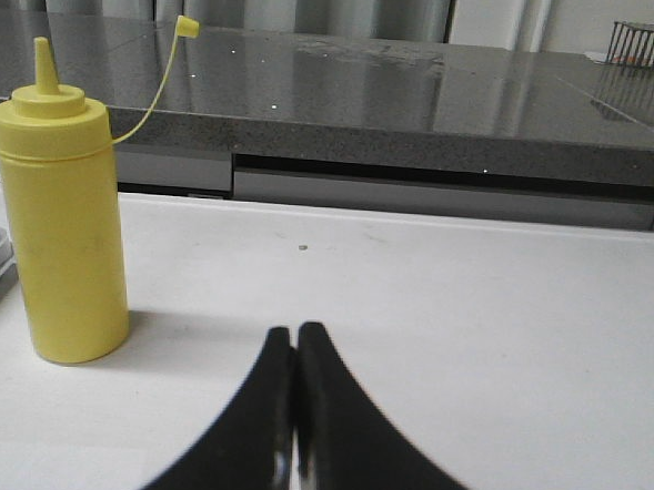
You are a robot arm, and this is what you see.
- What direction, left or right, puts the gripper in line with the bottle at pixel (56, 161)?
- Left.
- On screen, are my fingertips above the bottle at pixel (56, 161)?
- No.
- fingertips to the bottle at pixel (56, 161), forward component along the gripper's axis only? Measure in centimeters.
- 18.8 centimeters.
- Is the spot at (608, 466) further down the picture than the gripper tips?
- Yes.
